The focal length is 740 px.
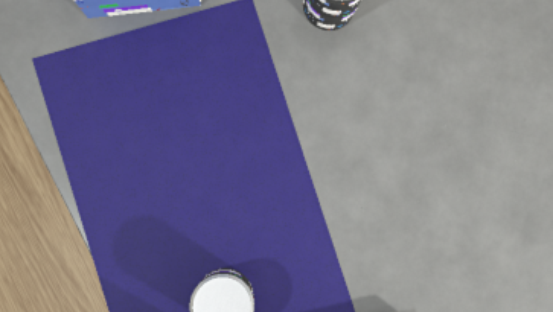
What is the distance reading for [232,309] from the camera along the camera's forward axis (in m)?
0.867

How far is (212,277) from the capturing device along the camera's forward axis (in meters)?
0.871

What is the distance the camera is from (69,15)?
1.002 m

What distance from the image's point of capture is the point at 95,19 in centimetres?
100.3

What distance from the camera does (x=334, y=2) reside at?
0.881 meters

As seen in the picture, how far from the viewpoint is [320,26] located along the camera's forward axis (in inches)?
39.21

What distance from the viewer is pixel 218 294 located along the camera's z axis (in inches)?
34.17

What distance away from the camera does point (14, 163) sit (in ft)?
5.490
